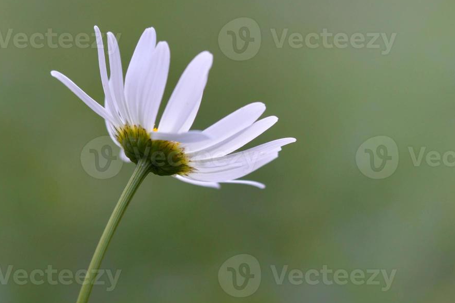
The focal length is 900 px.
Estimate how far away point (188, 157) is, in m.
0.156
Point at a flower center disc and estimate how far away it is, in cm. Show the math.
Pixel: (152, 151)
Opposite edges: (117, 133), (191, 171)
Apparent size = sqrt((191 - 117)**2 + (171 - 133)**2) = 83 px
Physical size ~ 1.4 cm
Depth = focal length * physical size / apparent size = 900 * 1.4 / 83 = 15.2 cm
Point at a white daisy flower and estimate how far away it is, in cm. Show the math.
Pixel: (175, 120)
Opposite edges: (51, 72), (264, 186)
Apparent size = sqrt((264 - 51)**2 + (186 - 72)**2) = 242 px
Physical size ~ 4.1 cm
Depth = focal length * physical size / apparent size = 900 * 4.1 / 242 = 15.2 cm
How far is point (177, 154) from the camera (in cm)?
15.5
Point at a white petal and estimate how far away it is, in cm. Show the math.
Pixel: (239, 157)
Opposite edges: (194, 168), (294, 141)
Apparent size = sqrt((294 - 194)**2 + (168 - 141)**2) = 104 px
Physical size ~ 1.8 cm
Depth = focal length * physical size / apparent size = 900 * 1.8 / 104 = 15.6 cm
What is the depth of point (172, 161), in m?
0.155
